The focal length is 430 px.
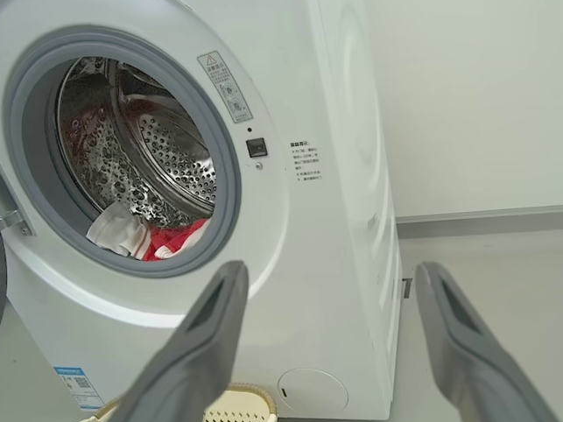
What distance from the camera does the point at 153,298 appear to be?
0.62 m

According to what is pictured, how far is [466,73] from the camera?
2.859 ft

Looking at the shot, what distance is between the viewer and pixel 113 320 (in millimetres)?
636

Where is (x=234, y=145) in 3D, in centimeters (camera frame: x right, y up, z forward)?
(-5.2, 7.1, 48.3)

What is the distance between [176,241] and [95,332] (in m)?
0.20

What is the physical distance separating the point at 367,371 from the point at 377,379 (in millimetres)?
20

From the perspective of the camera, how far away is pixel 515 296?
0.81 metres

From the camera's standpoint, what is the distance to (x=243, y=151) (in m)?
0.48

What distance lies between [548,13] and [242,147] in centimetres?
68.4

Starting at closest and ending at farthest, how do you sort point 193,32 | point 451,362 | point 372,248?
point 451,362 → point 193,32 → point 372,248

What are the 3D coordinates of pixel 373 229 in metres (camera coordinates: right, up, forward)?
(0.131, -0.027, 0.612)

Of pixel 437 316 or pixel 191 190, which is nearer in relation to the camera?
pixel 437 316

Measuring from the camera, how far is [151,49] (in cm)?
45.8

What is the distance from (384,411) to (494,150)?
62.9cm

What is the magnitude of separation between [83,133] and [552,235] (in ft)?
3.26

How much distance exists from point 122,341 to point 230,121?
1.276 ft

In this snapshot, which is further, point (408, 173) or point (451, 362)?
point (408, 173)

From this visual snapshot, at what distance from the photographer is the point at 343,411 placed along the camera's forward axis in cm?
60.3

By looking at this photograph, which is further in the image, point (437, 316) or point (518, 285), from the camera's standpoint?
point (518, 285)

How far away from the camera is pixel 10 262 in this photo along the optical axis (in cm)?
64.2

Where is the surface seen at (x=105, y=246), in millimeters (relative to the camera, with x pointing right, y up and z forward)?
(-245, -50, 619)

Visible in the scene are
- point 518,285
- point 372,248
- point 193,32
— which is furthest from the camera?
point 518,285

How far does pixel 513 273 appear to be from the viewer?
0.88 meters
